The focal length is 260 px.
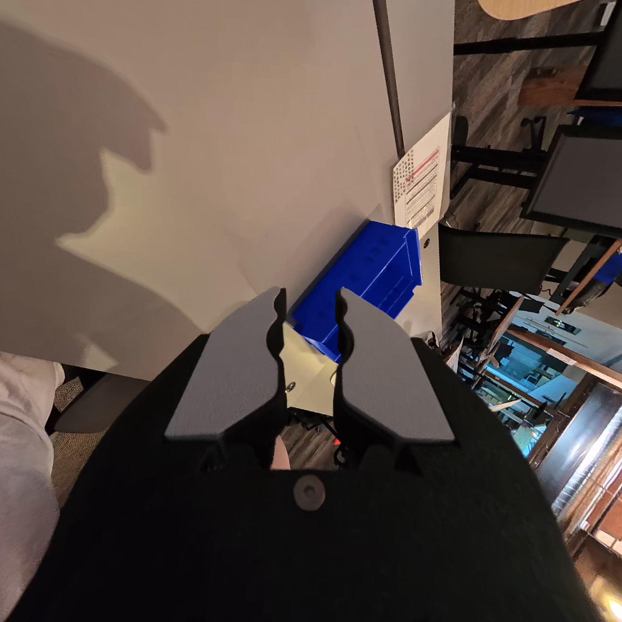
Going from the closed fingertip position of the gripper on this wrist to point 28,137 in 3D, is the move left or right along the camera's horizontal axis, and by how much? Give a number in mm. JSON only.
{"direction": "left", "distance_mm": 221}

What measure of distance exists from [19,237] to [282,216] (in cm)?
28.3

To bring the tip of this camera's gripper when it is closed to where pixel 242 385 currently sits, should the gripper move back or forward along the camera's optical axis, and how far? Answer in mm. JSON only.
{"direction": "back", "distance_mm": 68}

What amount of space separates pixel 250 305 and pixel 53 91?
25.8cm

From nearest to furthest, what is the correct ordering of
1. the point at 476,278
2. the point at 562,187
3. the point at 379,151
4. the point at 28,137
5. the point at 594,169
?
the point at 28,137 → the point at 379,151 → the point at 594,169 → the point at 562,187 → the point at 476,278

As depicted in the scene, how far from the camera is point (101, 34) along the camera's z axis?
0.666 feet

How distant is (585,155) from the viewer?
0.630m

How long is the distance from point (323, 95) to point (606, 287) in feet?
10.045

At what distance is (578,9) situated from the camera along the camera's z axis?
86.62 inches

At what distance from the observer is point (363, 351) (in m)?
0.087

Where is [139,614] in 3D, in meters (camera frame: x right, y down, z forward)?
(-0.024, 0.042, 0.036)

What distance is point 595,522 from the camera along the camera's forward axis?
12.833 feet

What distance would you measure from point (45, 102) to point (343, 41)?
330mm

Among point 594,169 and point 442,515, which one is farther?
point 594,169

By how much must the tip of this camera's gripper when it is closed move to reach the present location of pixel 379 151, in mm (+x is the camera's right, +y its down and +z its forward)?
(124, -276, 326)

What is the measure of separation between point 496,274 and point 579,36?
31.17 inches

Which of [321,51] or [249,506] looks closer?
[249,506]

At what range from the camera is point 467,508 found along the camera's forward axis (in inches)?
1.85

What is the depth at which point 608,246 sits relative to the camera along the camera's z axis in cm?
169.6

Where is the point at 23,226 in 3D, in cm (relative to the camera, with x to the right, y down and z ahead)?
(-25.0, -7.3, 22.6)

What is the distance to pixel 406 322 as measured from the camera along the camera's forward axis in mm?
1127

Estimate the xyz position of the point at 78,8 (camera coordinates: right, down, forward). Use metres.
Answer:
(-0.170, -0.221, 0.191)

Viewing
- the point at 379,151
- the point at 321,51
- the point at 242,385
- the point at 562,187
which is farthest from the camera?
the point at 562,187

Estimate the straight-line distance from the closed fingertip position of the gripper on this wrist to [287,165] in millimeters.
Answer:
295

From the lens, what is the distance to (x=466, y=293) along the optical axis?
13.213ft

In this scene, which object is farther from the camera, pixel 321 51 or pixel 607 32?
pixel 607 32

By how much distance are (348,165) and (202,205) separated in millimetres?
256
